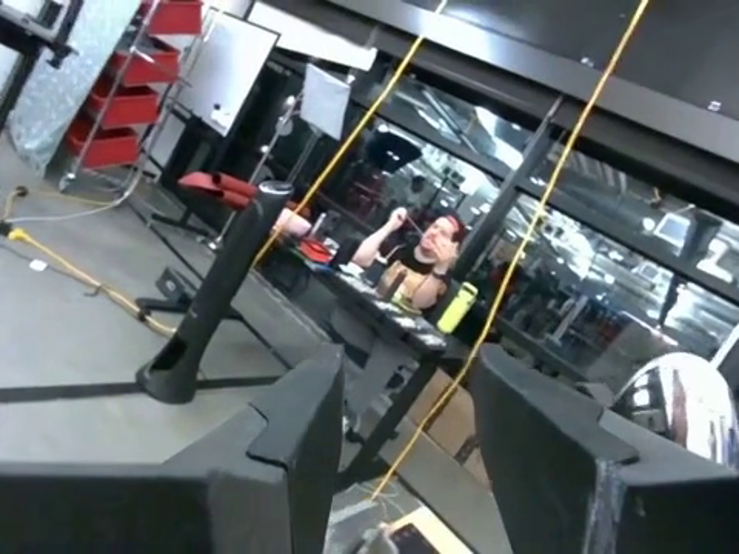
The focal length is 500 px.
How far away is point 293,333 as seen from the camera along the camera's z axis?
11.079 feet

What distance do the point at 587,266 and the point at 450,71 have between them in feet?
5.28

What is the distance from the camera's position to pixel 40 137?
330.8 cm

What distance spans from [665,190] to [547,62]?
1068 mm

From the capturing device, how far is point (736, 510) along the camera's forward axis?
1.61 inches

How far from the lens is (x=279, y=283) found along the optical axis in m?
3.78

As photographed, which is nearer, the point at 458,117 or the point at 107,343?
the point at 107,343

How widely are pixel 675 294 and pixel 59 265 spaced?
3.51 m

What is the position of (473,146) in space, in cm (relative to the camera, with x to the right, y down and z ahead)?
(72.2, -90.7, 351.6)

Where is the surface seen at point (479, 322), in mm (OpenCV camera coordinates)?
(579, 241, 2657)

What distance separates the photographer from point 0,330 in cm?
178.5

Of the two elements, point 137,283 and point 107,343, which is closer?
point 107,343

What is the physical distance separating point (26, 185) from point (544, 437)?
377.4 cm

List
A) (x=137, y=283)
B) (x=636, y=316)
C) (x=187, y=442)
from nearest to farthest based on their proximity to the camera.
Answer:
(x=187, y=442)
(x=137, y=283)
(x=636, y=316)

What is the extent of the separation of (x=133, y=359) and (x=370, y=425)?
3.754ft

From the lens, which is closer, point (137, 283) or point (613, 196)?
point (137, 283)

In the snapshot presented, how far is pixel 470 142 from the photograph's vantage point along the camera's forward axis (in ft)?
11.57

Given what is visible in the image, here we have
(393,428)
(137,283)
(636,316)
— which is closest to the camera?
(393,428)

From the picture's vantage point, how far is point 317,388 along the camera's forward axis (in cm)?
8.1

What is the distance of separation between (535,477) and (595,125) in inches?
133.97

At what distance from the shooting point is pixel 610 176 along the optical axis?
3.23 m

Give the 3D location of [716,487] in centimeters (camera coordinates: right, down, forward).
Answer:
(2.9, 1.8, 4.3)

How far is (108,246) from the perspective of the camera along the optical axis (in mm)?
2943
